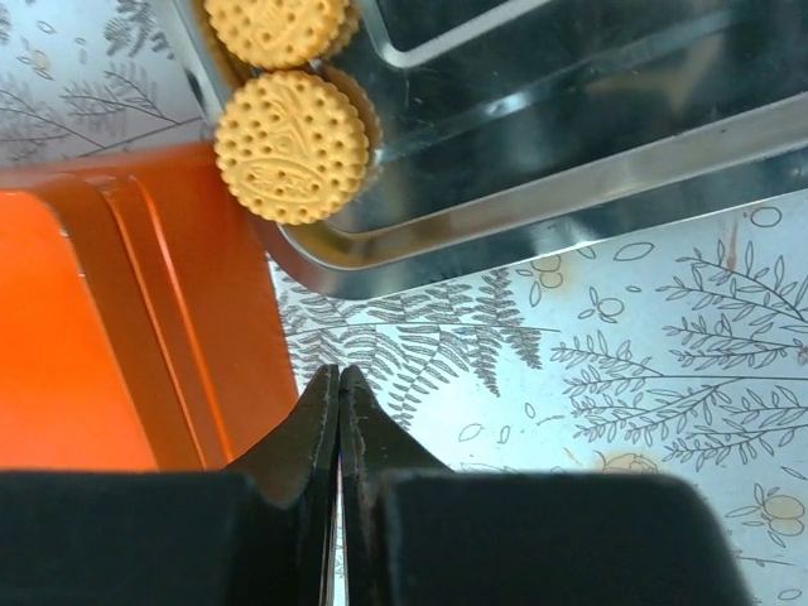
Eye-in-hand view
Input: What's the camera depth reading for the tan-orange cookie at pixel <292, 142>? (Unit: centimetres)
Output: Approx. 17.1 centimeters
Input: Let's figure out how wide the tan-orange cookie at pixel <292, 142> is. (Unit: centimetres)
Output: Approx. 4.9 centimeters
